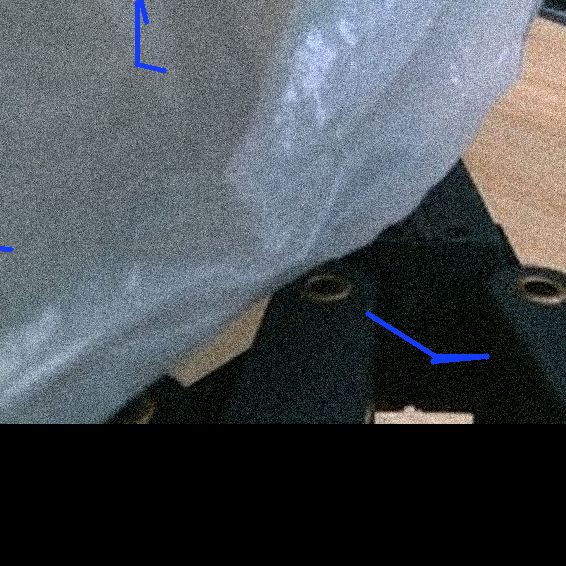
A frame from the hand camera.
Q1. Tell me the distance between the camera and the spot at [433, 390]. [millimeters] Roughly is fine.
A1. 85

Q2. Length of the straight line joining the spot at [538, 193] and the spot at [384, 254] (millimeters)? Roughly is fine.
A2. 226

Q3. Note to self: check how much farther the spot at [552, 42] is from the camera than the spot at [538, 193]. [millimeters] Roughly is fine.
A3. 101

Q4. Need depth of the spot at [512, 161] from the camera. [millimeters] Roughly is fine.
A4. 298

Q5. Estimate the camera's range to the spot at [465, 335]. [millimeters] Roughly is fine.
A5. 83

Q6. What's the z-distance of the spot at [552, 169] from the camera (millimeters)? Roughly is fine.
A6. 294

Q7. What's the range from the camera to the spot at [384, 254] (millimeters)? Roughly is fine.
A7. 83

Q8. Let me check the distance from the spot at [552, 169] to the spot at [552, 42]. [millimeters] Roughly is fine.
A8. 132

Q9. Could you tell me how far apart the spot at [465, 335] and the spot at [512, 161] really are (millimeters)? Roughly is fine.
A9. 237

